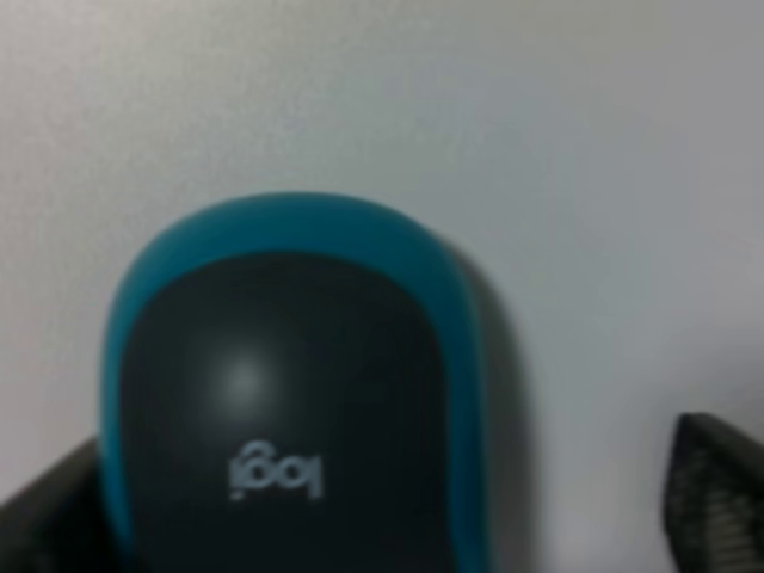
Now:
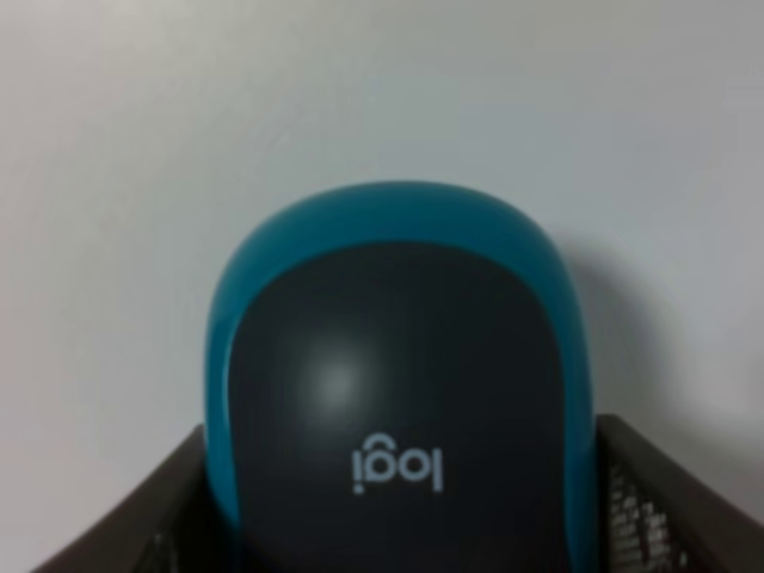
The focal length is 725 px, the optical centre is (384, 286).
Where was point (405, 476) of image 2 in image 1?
moved
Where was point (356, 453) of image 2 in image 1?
moved
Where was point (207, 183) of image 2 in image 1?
[105, 262]
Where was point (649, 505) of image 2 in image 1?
on the gripper
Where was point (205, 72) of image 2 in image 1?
[114, 123]
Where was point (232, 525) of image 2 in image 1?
moved
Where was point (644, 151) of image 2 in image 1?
[654, 266]
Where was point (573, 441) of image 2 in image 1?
moved
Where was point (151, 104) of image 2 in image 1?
[39, 158]
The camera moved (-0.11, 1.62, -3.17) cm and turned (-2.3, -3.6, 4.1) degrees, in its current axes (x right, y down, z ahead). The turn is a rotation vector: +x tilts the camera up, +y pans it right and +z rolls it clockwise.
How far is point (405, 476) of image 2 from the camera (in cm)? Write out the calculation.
In image 1: it moved, so can't triangulate
Estimated depth ≈ 9.8 cm
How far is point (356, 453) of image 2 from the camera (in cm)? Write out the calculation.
In image 1: it moved, so can't triangulate
Estimated depth ≈ 9.8 cm
